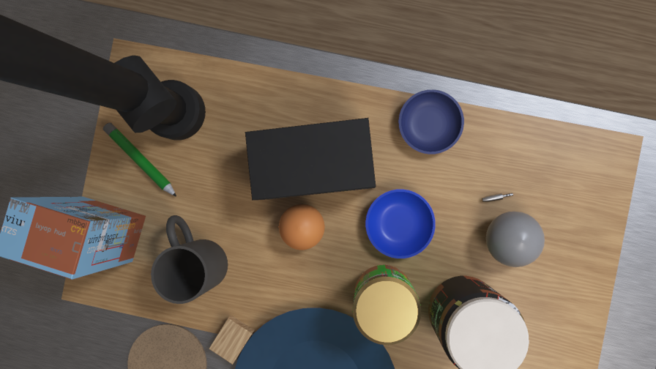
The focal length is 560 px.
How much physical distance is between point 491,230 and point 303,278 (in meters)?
0.242

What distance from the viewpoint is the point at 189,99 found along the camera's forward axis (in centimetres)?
69.6

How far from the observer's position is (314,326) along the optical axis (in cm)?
70.4

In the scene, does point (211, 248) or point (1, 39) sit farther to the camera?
point (211, 248)

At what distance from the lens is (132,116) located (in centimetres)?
57.6

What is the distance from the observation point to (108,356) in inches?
28.93

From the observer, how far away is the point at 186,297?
0.655 meters

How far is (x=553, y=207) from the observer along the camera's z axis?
69.8 cm

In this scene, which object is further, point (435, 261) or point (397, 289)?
point (435, 261)

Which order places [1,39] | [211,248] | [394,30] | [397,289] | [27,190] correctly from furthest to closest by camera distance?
[394,30]
[27,190]
[211,248]
[397,289]
[1,39]

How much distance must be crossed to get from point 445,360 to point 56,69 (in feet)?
1.800

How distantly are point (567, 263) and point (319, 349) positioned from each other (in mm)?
329

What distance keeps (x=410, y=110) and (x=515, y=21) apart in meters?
1.005

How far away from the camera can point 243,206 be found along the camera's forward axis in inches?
28.53

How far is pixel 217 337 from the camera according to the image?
70.5 cm

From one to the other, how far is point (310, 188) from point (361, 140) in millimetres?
77

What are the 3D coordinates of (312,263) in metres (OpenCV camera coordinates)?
(-0.019, 0.101, 0.717)

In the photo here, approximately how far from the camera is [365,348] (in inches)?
27.51

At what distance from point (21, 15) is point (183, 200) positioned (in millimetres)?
334

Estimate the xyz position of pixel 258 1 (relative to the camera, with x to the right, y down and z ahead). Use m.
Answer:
(-0.200, -0.523, 1.596)

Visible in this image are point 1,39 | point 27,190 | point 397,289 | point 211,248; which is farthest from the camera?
point 27,190

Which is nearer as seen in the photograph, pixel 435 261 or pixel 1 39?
pixel 1 39

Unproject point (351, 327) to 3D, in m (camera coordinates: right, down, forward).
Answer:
(0.030, 0.179, 0.698)
